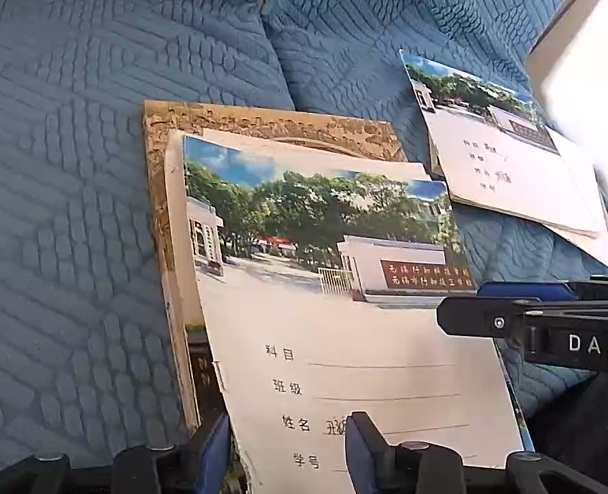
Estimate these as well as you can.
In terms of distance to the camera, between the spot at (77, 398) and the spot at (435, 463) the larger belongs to the spot at (77, 398).
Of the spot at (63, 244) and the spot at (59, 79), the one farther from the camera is the spot at (59, 79).
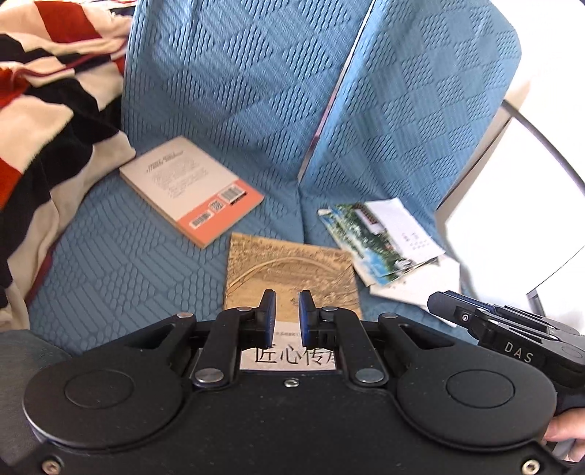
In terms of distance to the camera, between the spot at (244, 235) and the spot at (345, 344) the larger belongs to the spot at (244, 235).
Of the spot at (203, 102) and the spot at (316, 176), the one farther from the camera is the spot at (316, 176).
